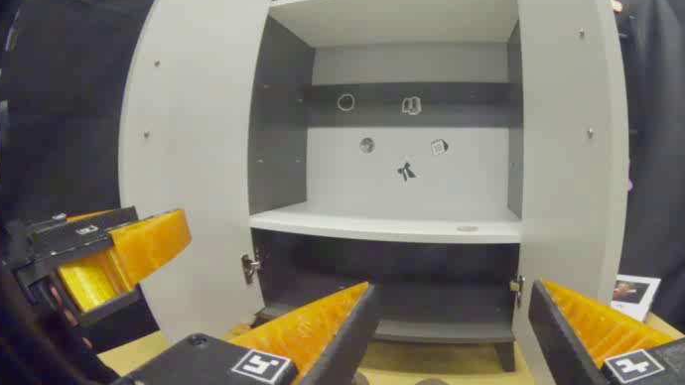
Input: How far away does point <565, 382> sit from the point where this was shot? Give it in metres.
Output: 0.071 m or so.
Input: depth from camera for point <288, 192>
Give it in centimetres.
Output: Around 72.6 cm.
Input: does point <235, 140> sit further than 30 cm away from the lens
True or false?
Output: true
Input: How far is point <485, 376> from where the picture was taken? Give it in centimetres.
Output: Somewhere near 44.3 cm.
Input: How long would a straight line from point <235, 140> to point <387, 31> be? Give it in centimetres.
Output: 42.0 cm
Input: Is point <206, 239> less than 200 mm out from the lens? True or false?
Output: false
